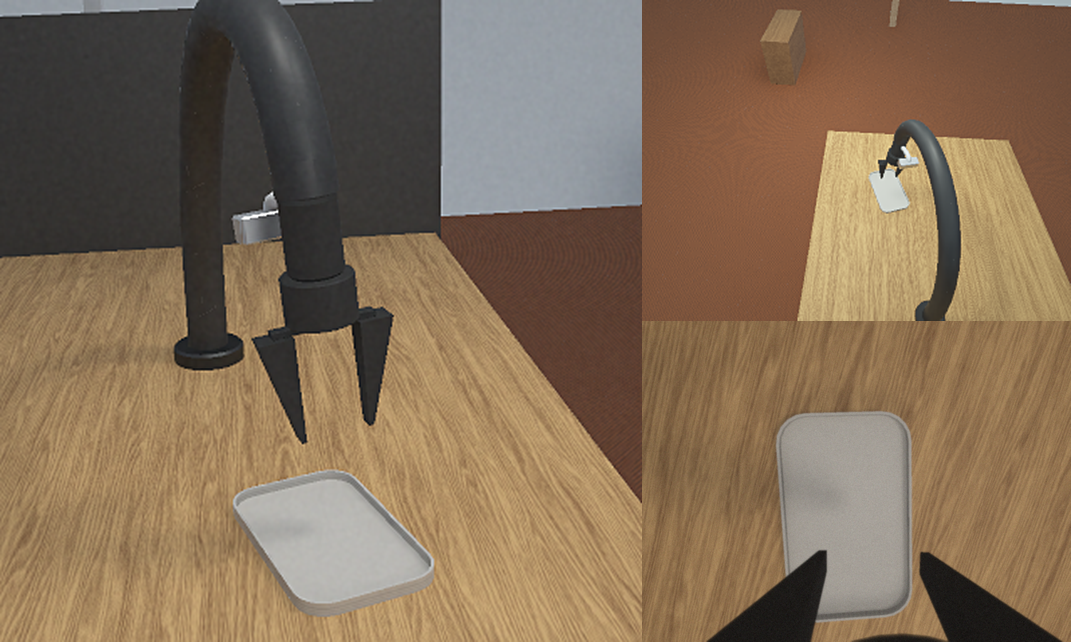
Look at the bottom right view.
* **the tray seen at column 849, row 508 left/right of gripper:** left
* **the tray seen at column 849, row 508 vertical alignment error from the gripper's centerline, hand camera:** 1 cm up
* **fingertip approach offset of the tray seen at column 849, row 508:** 10 cm
